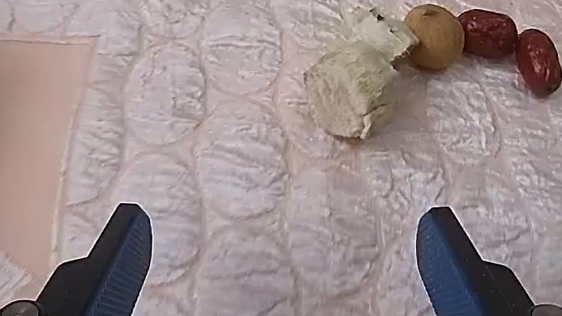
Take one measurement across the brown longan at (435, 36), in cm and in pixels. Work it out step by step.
True size ≈ 2.6 cm
Endpoints: (433, 4), (438, 72)
Size in pixels = √((438 − 433)² + (72 − 4)²) = 68 px
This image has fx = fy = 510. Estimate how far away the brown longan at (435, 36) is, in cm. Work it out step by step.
Distance = focal length × true size / size in pixels = 510 × 2.6 / 68 = 19.5 cm
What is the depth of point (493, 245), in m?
0.158
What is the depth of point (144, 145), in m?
0.168
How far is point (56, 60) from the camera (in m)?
0.183
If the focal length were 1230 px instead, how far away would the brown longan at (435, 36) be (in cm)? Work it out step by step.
Distance = focal length × true size / size in pixels = 1230 × 2.6 / 68 = 47.0 cm
